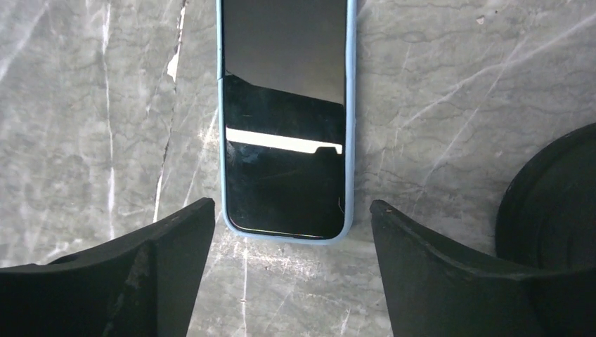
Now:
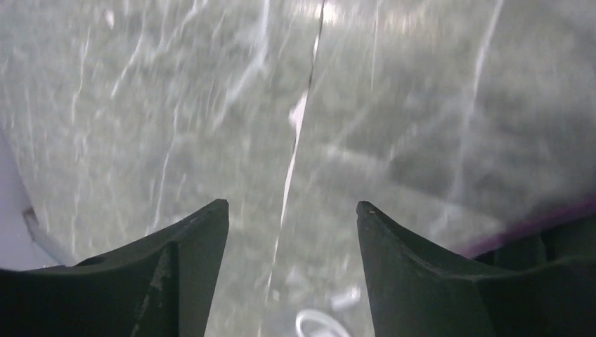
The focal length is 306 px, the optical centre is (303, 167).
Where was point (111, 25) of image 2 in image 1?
out of view
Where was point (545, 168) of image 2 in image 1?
out of view
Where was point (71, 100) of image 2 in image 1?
out of view
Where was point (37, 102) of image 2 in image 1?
out of view
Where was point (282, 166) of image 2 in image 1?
out of view
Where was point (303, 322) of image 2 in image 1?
out of view
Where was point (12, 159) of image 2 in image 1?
out of view
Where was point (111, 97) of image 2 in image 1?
out of view
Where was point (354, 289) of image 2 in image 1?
out of view
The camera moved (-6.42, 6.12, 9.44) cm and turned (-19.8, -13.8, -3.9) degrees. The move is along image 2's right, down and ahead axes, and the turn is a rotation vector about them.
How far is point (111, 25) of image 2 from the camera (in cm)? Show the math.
In image 1: out of view, so can't triangulate
Depth ~ 23.6 cm
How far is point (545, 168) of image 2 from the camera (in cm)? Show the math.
In image 1: out of view, so can't triangulate
Depth ~ 12.6 cm
